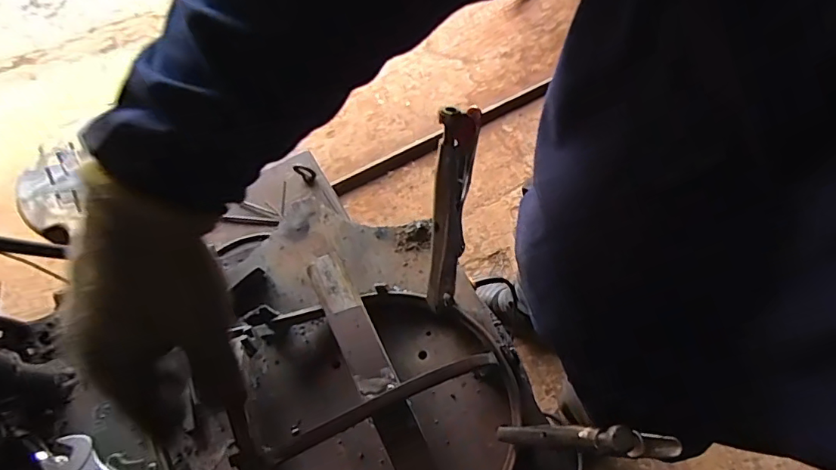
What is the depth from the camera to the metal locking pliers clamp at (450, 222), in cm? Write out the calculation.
Edges: (461, 111), (444, 310)
Actual size parallel to the image plane ≈ 15.0 cm
Size in pixels = sqrt((461 - 444)^2 + (310 - 111)^2) = 200 px
Focal length ≈ 490 px
Depth = focal length * actual size / size in pixels = 490 * 15.0 / 200 = 36.8 cm
